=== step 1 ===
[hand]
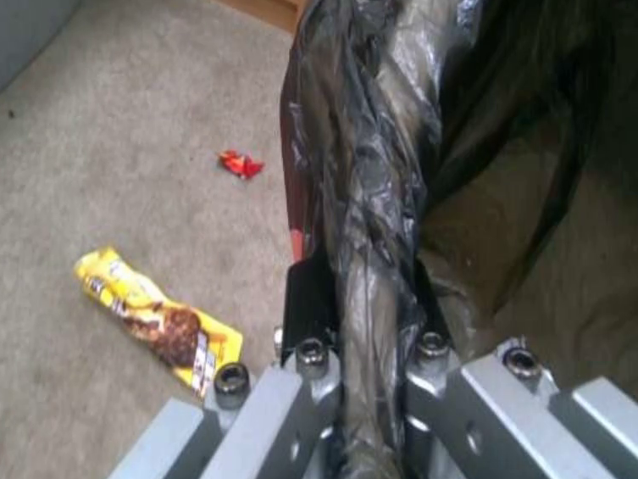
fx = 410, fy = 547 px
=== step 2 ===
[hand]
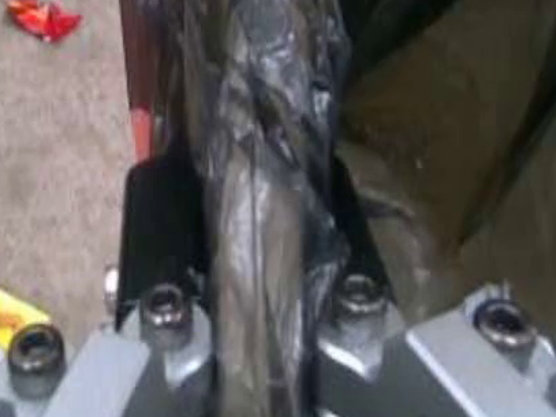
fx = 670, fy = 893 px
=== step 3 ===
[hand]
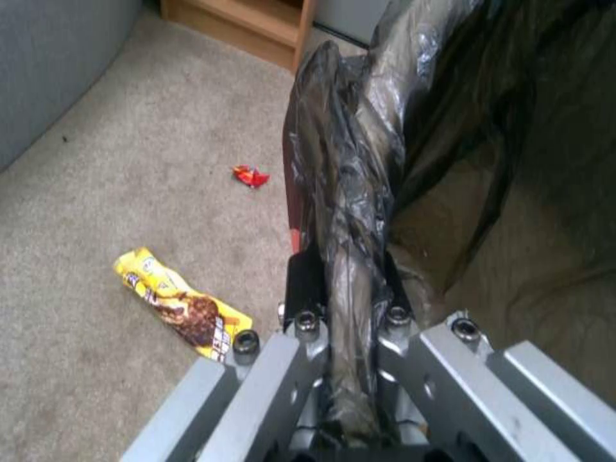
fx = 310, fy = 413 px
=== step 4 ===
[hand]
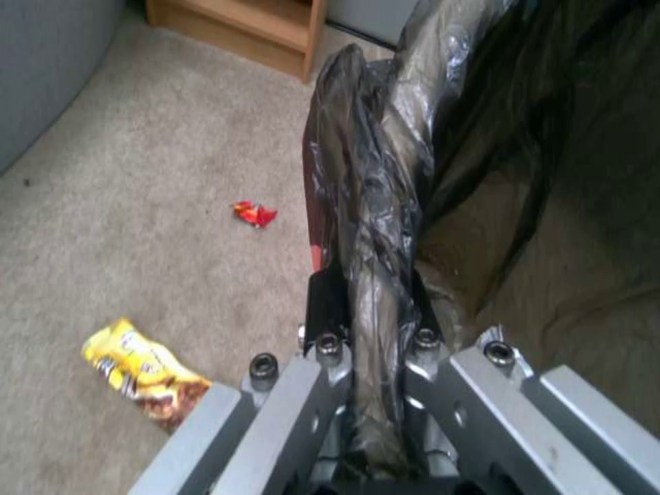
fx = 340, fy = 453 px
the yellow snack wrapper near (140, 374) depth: 390mm
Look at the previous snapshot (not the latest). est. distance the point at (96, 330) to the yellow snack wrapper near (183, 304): 109mm
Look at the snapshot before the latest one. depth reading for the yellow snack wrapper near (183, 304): 456mm
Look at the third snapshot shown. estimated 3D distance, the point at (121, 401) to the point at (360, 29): 1146mm
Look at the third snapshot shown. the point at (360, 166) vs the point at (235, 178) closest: the point at (360, 166)
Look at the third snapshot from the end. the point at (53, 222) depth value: 528mm
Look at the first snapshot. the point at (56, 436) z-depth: 402mm
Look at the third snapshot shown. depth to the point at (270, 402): 76mm
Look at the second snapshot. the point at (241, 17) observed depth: 116mm
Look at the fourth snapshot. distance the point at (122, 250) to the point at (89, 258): 39mm
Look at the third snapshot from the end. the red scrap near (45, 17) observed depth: 626mm
